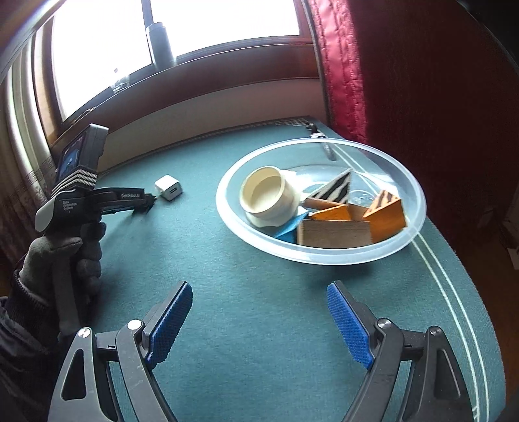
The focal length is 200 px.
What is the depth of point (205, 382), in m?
0.104
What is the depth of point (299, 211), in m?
0.179
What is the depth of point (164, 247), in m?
0.207
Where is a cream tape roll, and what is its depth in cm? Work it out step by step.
Location: (265, 195)
Endpoints: (241, 206), (299, 188)
Apparent span = √((299 - 241)² + (206 - 188)²) = 61 px
Actual span ≈ 5.9 cm
Depth = focal length · actual span / apparent span = 200 · 5.9 / 61 = 19.3 cm
